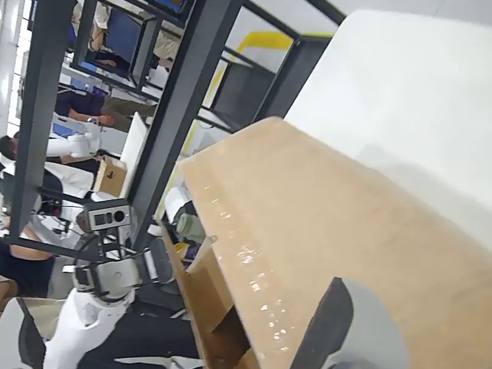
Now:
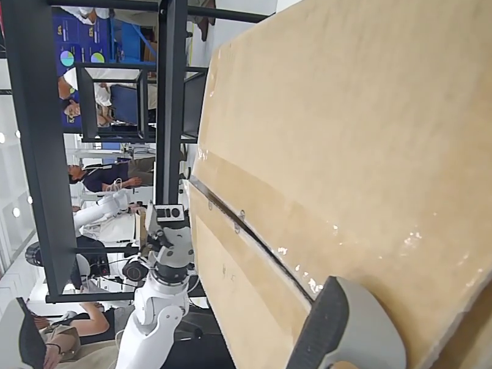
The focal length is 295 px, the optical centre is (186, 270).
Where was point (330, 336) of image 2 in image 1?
on the gripper
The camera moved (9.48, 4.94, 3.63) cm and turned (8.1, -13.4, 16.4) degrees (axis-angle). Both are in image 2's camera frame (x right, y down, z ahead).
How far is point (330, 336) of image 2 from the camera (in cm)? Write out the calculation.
In image 1: it moves with the camera, so can't triangulate
Depth: about 8.1 cm
